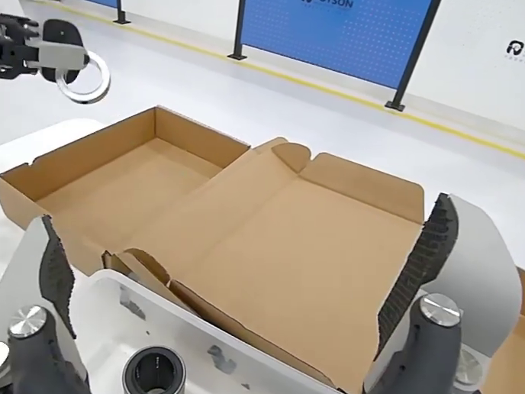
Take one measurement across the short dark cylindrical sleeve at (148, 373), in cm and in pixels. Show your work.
Physical span: about 5.4 cm
Endpoints: (127, 363), (184, 390)
Span in pixels = sqrt((184 - 127)^2 + (390 - 363)^2) = 63 px
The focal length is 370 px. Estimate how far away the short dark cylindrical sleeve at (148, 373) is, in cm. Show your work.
Distance from the camera = focal length * physical span / span in pixels = 370 * 5.4 / 63 = 31.7 cm
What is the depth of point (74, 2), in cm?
396.4
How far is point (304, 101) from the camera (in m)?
2.66
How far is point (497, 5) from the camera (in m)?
2.24
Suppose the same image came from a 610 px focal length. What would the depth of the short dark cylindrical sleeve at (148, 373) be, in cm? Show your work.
Distance from the camera = focal length * physical span / span in pixels = 610 * 5.4 / 63 = 52.3 cm
